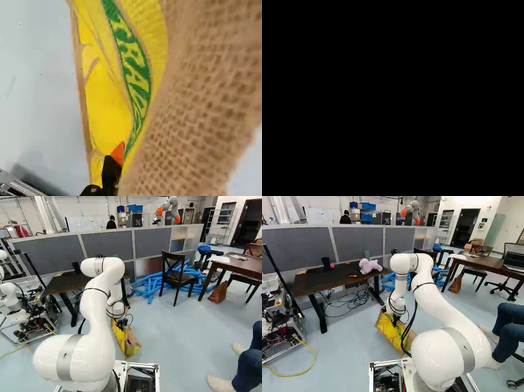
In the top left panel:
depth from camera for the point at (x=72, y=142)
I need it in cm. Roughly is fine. Depth: 48 cm.
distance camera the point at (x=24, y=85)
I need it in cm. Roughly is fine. It's roughly 47 cm from the lens.
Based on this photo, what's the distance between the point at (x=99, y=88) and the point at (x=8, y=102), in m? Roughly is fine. It comes to 0.41 m.
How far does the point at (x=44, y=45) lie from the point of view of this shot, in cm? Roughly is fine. The point at (x=44, y=45) sits about 46 cm away.
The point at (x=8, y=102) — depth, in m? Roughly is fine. Depth: 0.47 m.
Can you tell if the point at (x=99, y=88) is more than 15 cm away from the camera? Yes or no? Yes
